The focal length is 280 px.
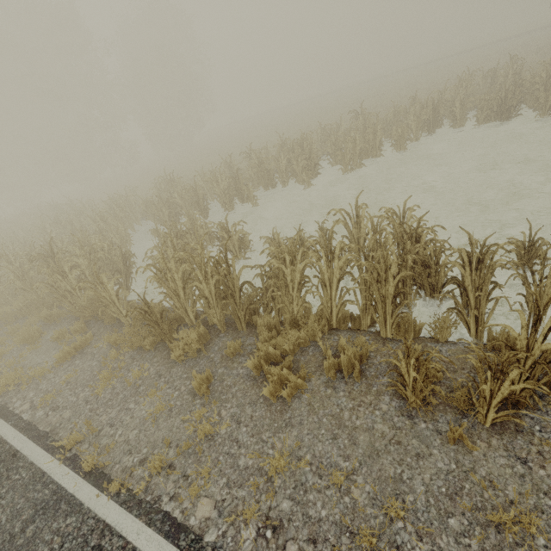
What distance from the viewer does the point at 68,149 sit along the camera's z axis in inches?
1177

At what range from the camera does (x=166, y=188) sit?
1373 cm

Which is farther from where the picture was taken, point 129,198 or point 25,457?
point 129,198

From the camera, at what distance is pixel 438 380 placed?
3.52m

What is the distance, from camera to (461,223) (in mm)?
7539

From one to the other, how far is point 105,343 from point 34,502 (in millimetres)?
3173

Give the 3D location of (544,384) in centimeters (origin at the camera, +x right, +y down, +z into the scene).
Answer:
(299, 121, 306)

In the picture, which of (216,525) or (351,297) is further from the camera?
(351,297)

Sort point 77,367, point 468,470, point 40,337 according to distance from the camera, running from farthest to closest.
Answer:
point 40,337 → point 77,367 → point 468,470

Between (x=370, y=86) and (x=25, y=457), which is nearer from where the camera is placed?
(x=25, y=457)

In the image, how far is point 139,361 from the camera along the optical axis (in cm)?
555

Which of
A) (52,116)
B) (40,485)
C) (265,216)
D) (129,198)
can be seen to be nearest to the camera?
(40,485)

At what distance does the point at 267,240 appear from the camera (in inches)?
285

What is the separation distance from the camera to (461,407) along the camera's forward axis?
3.20 m

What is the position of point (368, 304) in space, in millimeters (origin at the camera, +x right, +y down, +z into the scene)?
(1486, 459, 4383)

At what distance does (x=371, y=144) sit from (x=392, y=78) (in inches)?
1336

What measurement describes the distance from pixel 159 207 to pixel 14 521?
1060 centimetres

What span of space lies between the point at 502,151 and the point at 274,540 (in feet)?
45.3

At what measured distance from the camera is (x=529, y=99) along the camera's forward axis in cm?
1175

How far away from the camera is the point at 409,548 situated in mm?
2438
